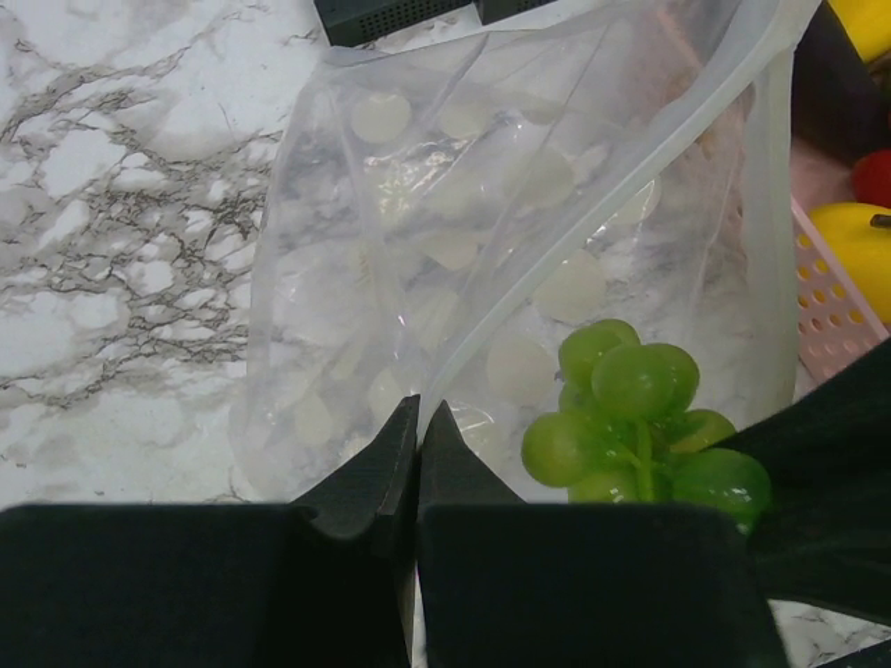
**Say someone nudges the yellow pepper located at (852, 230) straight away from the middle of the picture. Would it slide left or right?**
right

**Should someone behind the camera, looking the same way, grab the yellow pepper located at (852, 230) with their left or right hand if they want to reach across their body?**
left

